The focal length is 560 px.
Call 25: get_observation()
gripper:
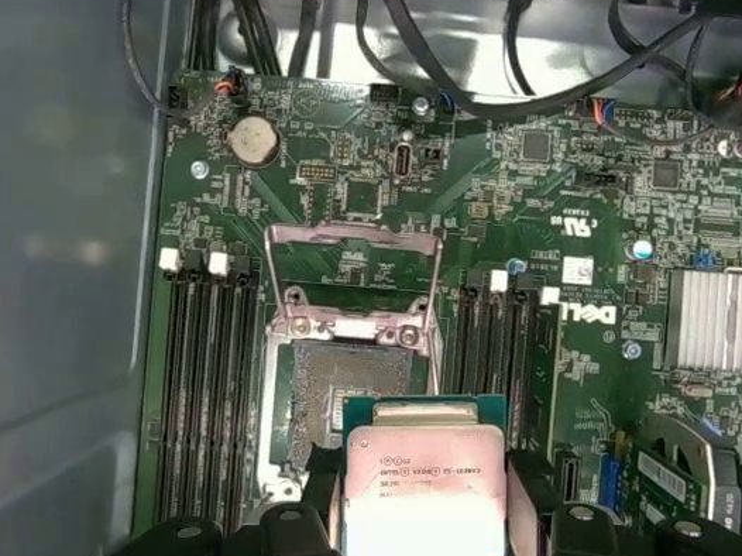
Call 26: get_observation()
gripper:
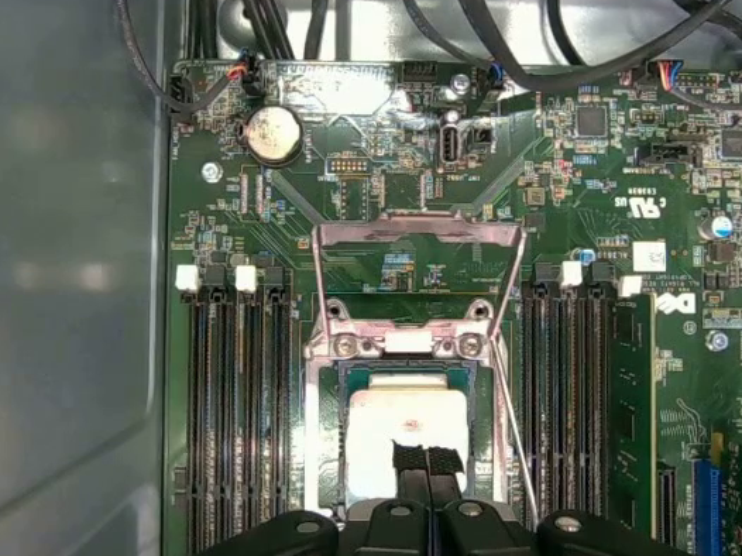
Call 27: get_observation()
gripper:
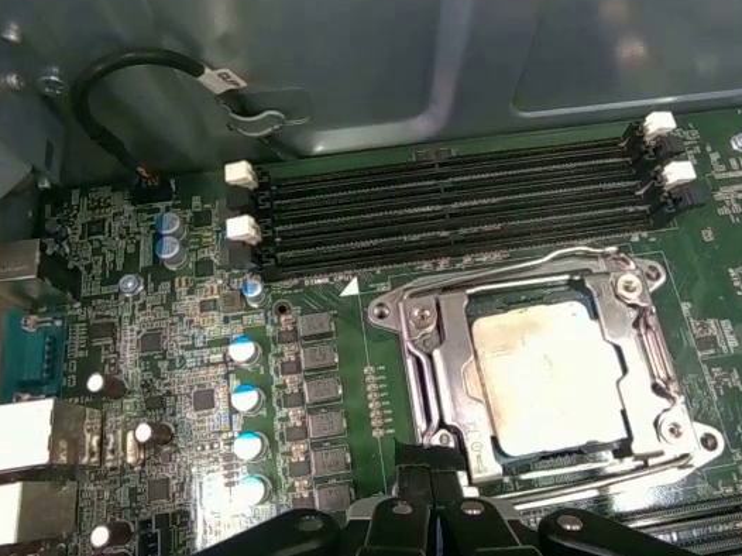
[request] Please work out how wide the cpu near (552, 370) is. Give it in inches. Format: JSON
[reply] {"value_in": 1.8}
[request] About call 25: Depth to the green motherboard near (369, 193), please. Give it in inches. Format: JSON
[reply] {"value_in": 9.7}
